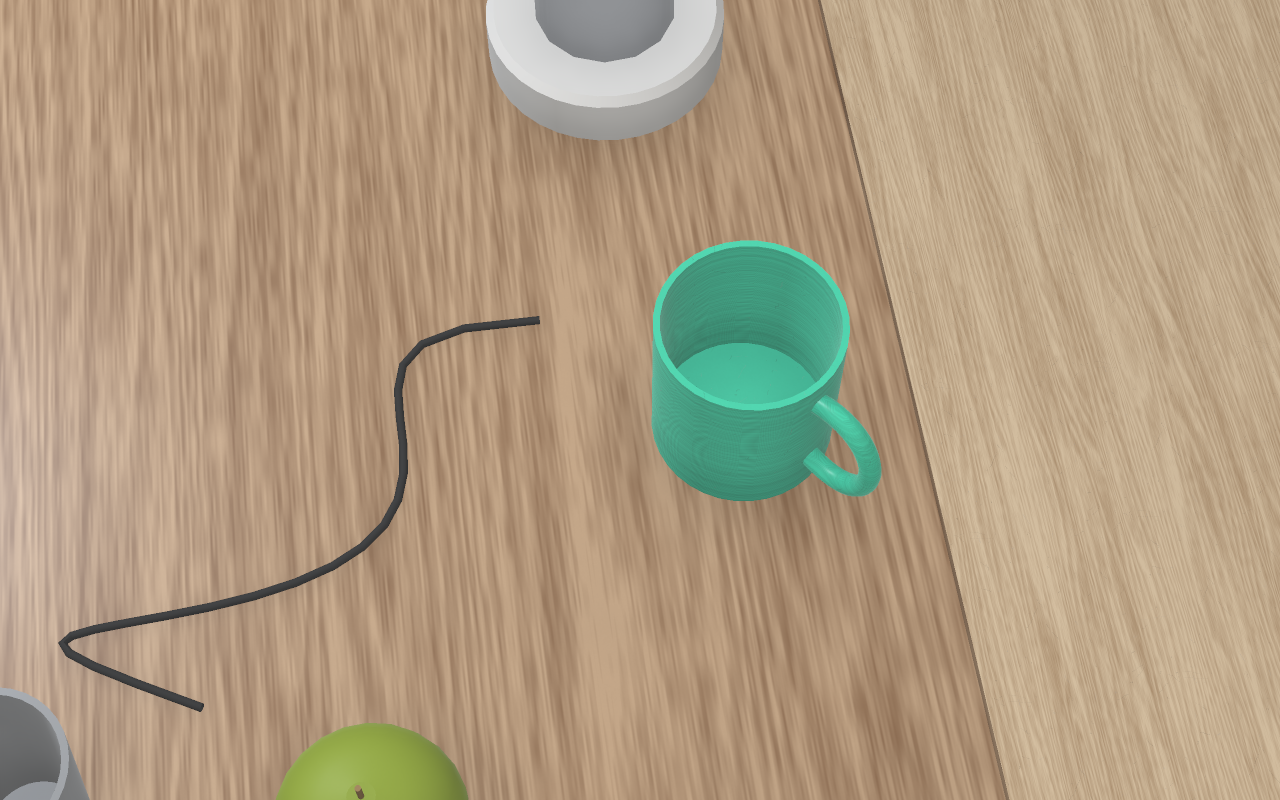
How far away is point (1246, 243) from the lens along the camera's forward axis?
190.7 cm

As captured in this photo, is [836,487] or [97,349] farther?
[97,349]

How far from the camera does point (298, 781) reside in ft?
2.523

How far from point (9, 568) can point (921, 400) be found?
1.092 metres

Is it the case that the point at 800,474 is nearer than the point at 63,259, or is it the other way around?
the point at 800,474

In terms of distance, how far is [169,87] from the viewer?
1.008m

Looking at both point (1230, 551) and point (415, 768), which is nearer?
point (415, 768)

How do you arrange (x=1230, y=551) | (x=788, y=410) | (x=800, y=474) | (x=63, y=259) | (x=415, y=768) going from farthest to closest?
1. (x=1230, y=551)
2. (x=63, y=259)
3. (x=800, y=474)
4. (x=788, y=410)
5. (x=415, y=768)

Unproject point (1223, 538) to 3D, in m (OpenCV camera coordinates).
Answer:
(0.523, 0.124, 1.759)

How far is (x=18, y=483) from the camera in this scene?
2.957ft

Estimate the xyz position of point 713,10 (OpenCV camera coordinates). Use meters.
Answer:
(0.037, -0.196, 0.988)

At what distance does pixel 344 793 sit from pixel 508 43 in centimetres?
39.9

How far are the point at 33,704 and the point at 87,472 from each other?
0.166m

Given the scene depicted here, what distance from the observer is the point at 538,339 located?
93.8 centimetres

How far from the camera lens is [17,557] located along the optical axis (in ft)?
2.899

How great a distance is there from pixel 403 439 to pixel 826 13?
49.06 inches

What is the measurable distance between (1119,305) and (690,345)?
105.2 cm

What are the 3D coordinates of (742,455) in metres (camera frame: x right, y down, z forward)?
(0.045, 0.024, 0.856)

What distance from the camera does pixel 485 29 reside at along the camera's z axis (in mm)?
1026

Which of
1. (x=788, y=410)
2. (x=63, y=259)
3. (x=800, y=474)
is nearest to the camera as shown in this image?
(x=788, y=410)

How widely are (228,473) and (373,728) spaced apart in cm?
17.6

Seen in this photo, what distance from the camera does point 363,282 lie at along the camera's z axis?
0.953 meters

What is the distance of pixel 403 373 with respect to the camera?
92.5 cm
